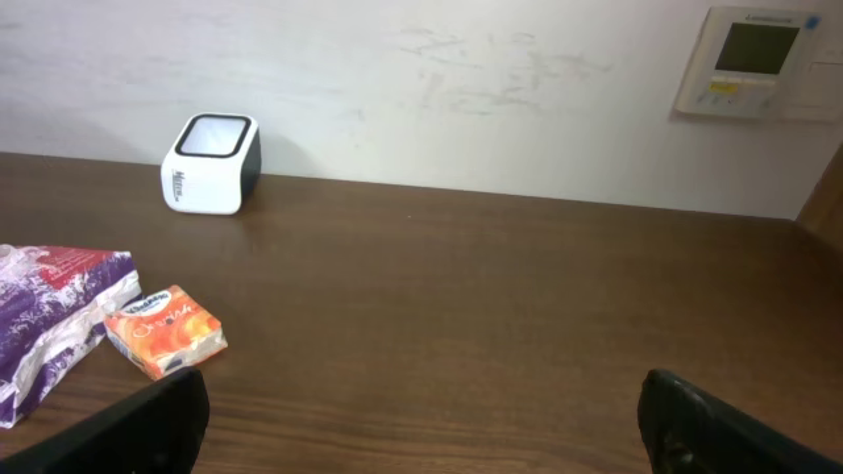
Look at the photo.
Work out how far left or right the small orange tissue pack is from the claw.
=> left: 17.8 centimetres
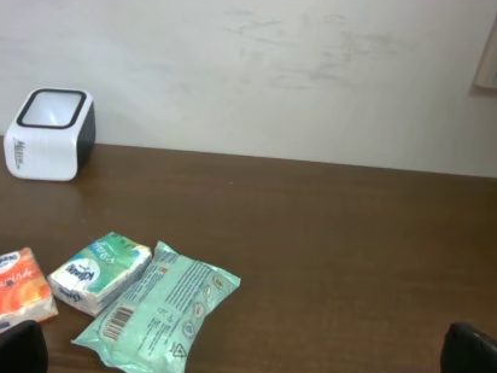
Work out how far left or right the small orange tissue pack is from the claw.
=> left: 17.4 centimetres
